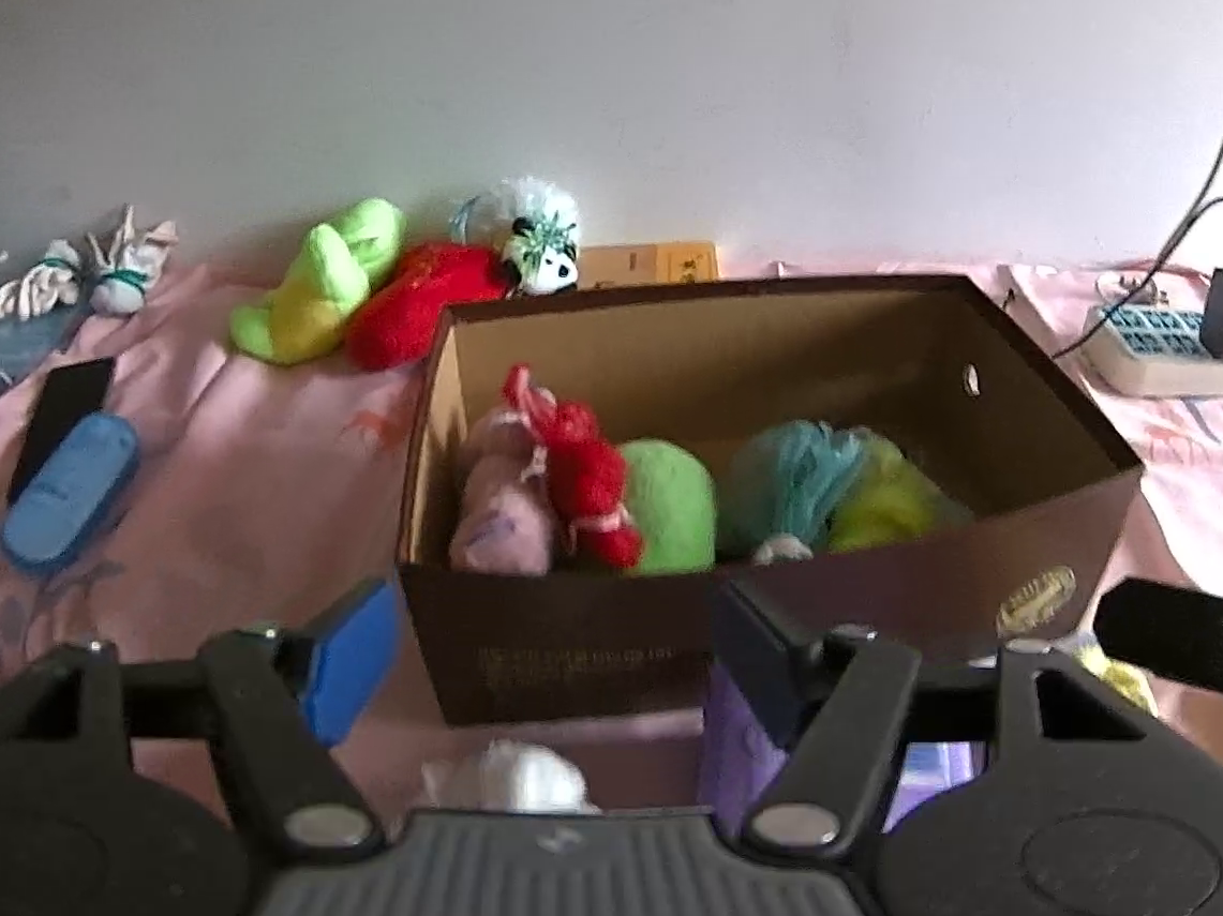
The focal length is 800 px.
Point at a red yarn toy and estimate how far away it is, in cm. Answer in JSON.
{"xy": [584, 472], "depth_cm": 33.1}
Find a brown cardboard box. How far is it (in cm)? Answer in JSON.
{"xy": [918, 361], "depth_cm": 47.7}
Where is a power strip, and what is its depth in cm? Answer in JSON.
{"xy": [1150, 351], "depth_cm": 49.2}
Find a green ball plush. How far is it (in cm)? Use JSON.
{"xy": [668, 492], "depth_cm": 35.6}
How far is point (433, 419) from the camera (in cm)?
38.6
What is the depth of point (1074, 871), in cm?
4.8
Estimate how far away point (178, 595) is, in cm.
42.4
